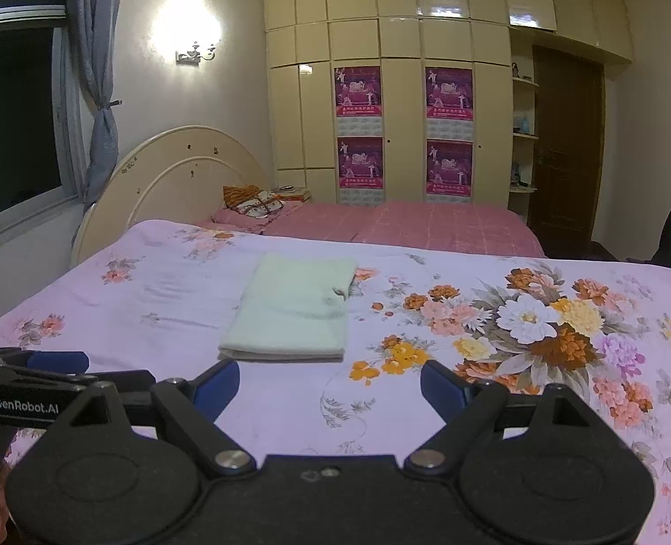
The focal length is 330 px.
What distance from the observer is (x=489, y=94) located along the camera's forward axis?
224.3cm

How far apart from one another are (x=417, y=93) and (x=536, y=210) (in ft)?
5.607

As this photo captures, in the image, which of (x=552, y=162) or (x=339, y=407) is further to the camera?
(x=552, y=162)

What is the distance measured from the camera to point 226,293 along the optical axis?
0.630 metres

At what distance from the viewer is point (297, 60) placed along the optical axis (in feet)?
8.134

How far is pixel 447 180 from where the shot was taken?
2.671 metres

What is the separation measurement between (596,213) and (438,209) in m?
2.324

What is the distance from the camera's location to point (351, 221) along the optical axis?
80.58 inches

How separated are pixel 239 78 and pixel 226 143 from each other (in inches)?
24.21

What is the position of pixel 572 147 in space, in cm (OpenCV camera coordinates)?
(240.5, -130.5, 255.7)

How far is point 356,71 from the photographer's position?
7.982 feet

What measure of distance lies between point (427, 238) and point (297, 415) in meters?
1.419

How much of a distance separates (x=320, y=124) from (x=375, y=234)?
1.537m

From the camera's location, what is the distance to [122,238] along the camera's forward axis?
85.7cm

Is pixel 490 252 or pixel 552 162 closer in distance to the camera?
pixel 490 252

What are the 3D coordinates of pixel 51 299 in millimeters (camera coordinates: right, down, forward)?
(-666, 53, 562)

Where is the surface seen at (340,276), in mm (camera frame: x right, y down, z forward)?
(10, 8, 647)

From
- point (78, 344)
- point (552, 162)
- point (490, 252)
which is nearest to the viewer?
point (78, 344)

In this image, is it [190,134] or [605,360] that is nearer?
[605,360]

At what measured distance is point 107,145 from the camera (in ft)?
3.746

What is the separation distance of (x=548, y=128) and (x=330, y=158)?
2.207 metres

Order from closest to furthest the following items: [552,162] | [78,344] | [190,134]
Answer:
1. [78,344]
2. [190,134]
3. [552,162]

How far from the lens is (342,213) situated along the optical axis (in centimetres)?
223.7
